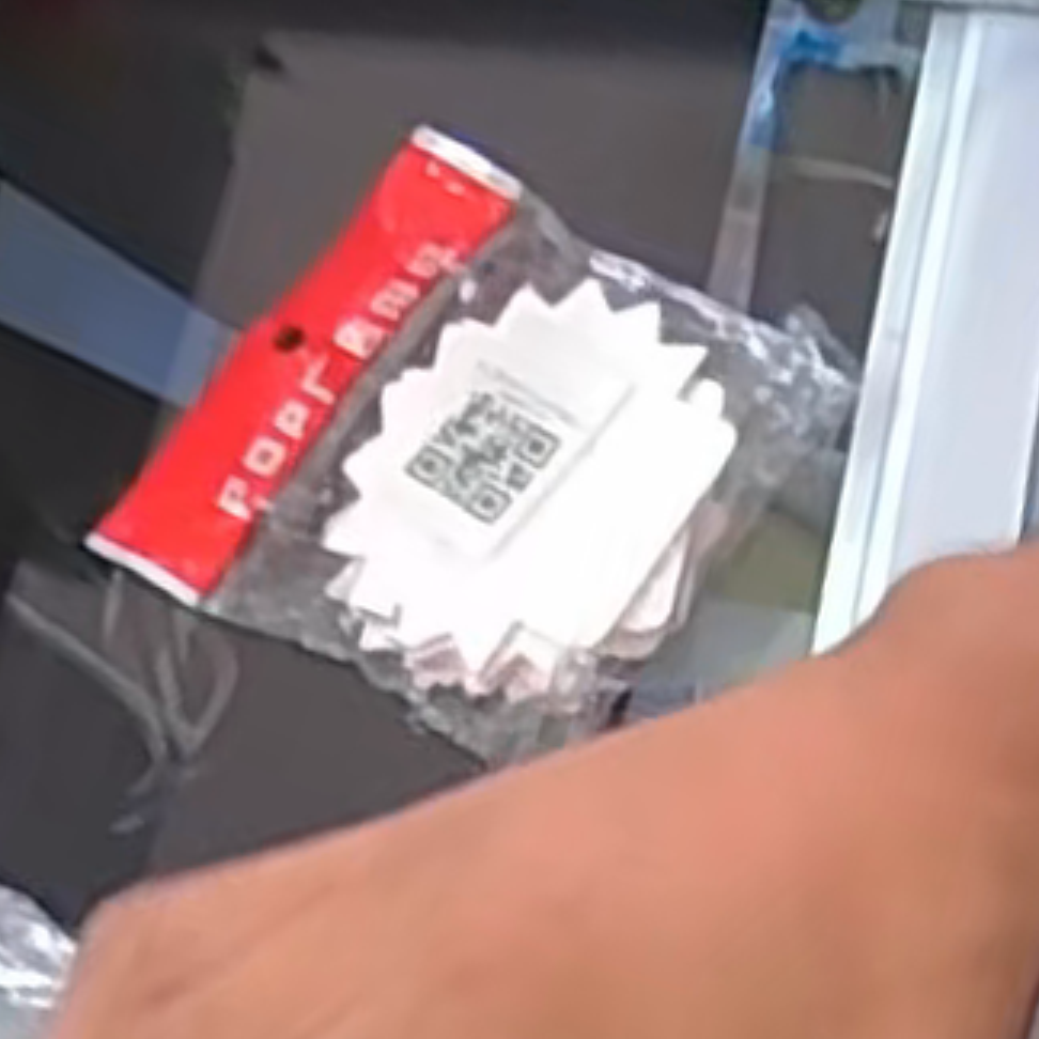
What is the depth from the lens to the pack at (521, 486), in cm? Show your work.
Opposite edges: (92, 547), (854, 385)
True size across the line of sight ≈ 15.7 cm
Apparent size = √((854 - 92)² + (547 - 385)²) = 779 px
Focal length ≈ 2140 px
Distance from the camera = focal length × true size / apparent size = 2140 × 15.7 / 779 = 43.1 cm
